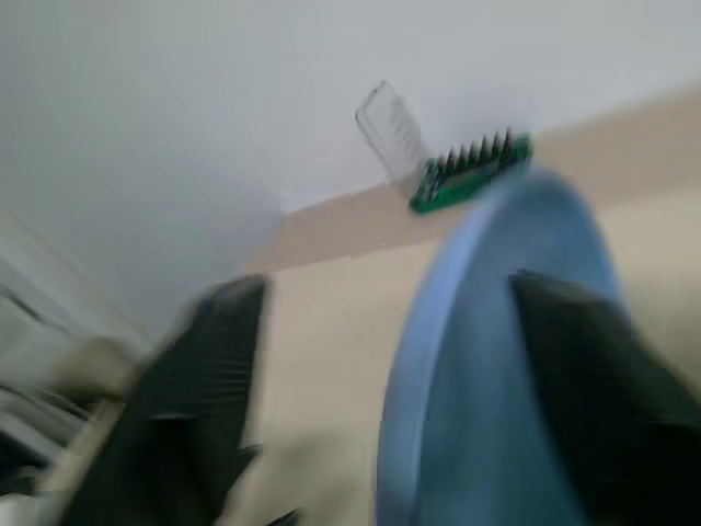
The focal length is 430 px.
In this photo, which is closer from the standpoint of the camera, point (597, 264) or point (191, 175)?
point (597, 264)

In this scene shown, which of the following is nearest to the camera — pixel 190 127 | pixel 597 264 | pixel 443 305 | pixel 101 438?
pixel 101 438

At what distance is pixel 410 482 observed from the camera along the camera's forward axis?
0.263 ft

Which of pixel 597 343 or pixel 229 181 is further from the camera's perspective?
pixel 229 181

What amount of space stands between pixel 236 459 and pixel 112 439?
2.3 cm

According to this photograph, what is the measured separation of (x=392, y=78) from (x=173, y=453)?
0.63 metres

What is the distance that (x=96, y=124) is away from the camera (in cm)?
88.2

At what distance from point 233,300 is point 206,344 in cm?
1.3

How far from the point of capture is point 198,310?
0.254 ft

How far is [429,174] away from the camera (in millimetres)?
608

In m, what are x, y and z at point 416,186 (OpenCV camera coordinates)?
(0.102, -0.108, 0.616)

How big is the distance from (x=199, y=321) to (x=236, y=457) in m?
0.02

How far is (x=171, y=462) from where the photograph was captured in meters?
0.06

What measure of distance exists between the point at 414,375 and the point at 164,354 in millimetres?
47

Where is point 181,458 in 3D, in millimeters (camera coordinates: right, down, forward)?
(-24, 28, 62)

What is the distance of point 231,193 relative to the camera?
881 millimetres

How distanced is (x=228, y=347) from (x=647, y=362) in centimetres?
6.7

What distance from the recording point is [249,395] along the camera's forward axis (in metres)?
0.08

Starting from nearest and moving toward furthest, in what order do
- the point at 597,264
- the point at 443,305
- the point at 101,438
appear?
the point at 101,438, the point at 443,305, the point at 597,264

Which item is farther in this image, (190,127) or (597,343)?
(190,127)

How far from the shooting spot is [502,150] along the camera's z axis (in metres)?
0.55

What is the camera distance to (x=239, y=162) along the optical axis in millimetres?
828

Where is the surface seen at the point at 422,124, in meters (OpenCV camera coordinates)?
(0.115, -0.206, 0.642)
